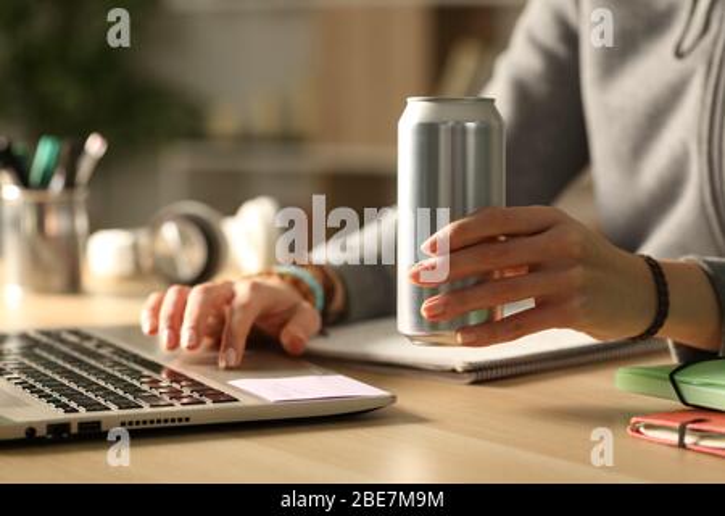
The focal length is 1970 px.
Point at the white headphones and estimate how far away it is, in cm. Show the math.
Location: (189, 244)
Edge pixels: (87, 258), (277, 229)
Size in the image = √((277 - 87)² + (258 - 229)²) = 192 px
Real size ≈ 18.4 cm
Depth = focal length · real size / size in the image = 1970 · 18.4 / 192 = 188.8 cm
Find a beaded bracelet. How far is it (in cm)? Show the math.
Location: (661, 299)
Edge pixels: (653, 336), (658, 262)
Size in the image = √((658 - 653)² + (336 - 262)²) = 74 px
Real size ≈ 4.9 cm
Depth = focal length · real size / size in the image = 1970 · 4.9 / 74 = 130.4 cm
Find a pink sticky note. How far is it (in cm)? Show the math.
Location: (306, 387)
Edge pixels: (229, 382), (384, 392)
Size in the image = √((384 - 229)² + (392 - 382)²) = 155 px
Real size ≈ 10.0 cm
Depth = focal length · real size / size in the image = 1970 · 10.0 / 155 = 127.1 cm
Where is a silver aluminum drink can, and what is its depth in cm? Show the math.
Location: (443, 194)
Edge pixels: (421, 342), (456, 100)
Size in the image = √((456 - 421)² + (342 - 100)²) = 245 px
Real size ≈ 14.8 cm
Depth = focal length · real size / size in the image = 1970 · 14.8 / 245 = 119.0 cm
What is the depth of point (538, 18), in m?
1.806
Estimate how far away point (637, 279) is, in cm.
127.3
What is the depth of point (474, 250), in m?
1.202
